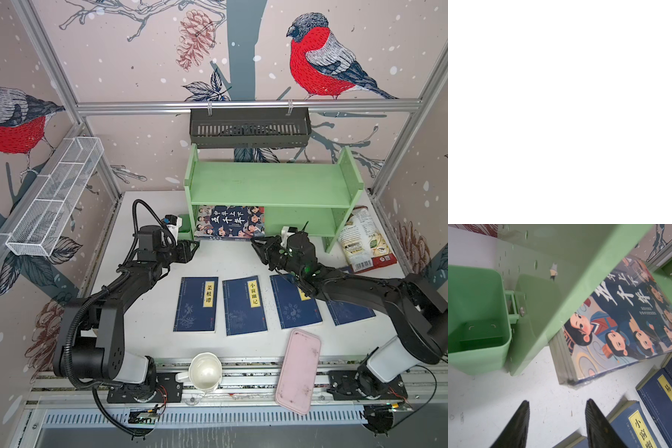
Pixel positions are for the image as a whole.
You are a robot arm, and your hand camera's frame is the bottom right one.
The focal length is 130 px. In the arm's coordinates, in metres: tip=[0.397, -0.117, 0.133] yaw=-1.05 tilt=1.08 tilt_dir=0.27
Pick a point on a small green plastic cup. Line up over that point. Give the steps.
Small green plastic cup: pixel (466, 311)
Going straight down, the gripper lands at: (522, 412)
Error right in the picture ≈ -0.104 m
Error up in the picture ≈ 0.115 m
Picture right, in the arm's axes = (cos(yaw), sin(yaw)) = (cos(-1.05), sin(-1.05)) = (0.498, -0.867)
Picture up, in the arm's axes = (-sin(yaw), cos(yaw)) = (0.867, 0.498)
Move = error right × picture right + error up × picture up = -0.104 × (0.498, -0.867) + 0.115 × (0.867, 0.498) = (0.048, 0.147) m
Goal = tip + move = (0.397, -0.117) + (0.048, 0.147) = (0.445, 0.030) m
Distance to move = √(0.048² + 0.147²) = 0.155 m
Lined up already (within 0.02 m)? 0.155 ≥ 0.02, so no
